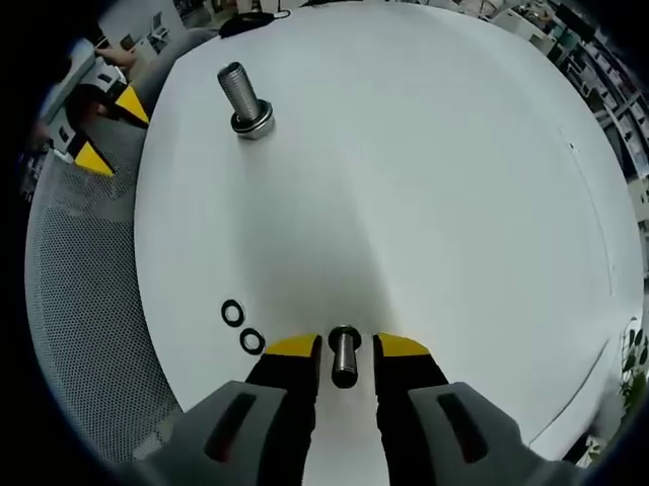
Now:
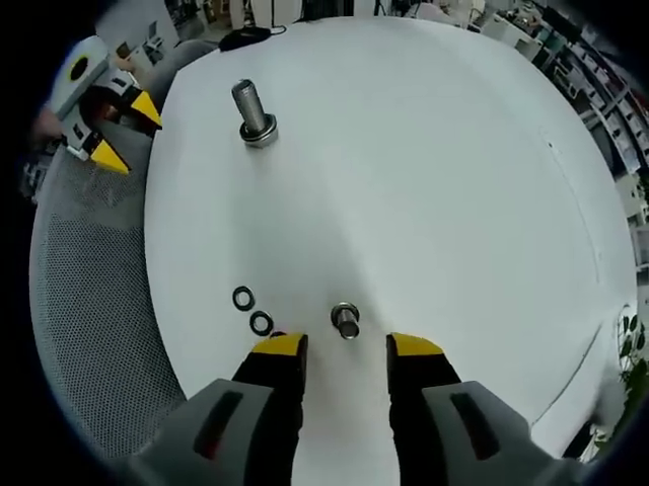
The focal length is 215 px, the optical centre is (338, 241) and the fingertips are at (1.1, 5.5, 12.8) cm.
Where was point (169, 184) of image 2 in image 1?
[160, 181]
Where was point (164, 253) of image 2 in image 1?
[154, 256]
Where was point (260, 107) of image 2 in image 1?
[251, 93]
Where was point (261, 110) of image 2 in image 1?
[253, 96]
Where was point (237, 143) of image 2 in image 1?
[230, 134]
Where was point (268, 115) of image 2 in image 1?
[262, 102]
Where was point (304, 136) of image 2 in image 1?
[305, 125]
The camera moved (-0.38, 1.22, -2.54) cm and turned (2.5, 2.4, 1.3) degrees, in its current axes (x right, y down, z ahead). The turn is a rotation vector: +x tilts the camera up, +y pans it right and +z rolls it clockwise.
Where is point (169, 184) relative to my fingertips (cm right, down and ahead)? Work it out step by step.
Same point in image 1: (160, 181)
Lens distortion: too large to triangulate
Estimated depth ≈ 17.6 cm
Right of the camera ≈ -18.6 cm
Down from the camera ≈ -6.2 cm
Offset = (right, down, depth) - fingertips = (-18.6, -6.2, 17.6) - (1.1, 5.5, 12.8) = (-19.7, -11.7, 4.8) cm
Between the fingers? no
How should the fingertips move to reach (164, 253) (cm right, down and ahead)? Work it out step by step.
Same point in image 1: (154, 256)
Lens distortion: too large to triangulate
Estimated depth ≈ 15.7 cm
Right of the camera ≈ -16.8 cm
Down from the camera ≈ 1.2 cm
Offset = (right, down, depth) - fingertips = (-16.8, 1.2, 15.7) - (1.1, 5.5, 12.8) = (-17.9, -4.3, 2.9) cm
Between the fingers? no
